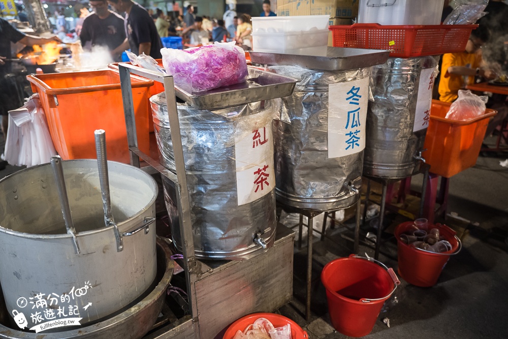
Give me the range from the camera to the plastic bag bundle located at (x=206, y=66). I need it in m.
1.42 metres.

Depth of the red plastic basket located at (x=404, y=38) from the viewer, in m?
1.89 metres.

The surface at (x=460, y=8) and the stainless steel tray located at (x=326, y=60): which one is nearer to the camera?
The stainless steel tray located at (x=326, y=60).

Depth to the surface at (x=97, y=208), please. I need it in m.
1.68 metres.

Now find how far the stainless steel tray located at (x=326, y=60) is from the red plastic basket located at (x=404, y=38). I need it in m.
0.51 metres.

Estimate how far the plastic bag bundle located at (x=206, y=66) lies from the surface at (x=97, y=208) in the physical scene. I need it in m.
0.69 metres.

